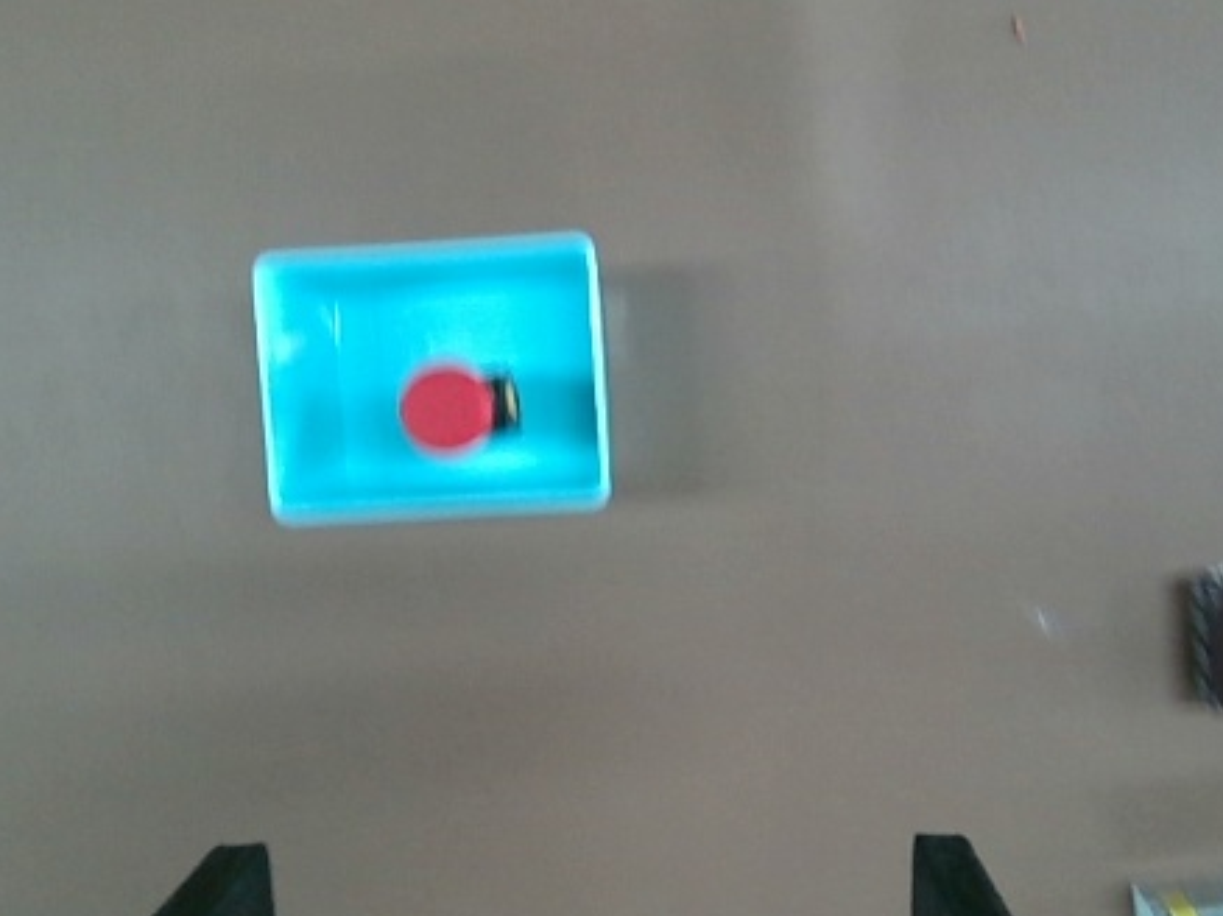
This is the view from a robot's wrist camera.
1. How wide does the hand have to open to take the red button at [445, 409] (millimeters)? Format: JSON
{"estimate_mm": 38}
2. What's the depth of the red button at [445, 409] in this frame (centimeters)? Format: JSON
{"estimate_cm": 43.9}
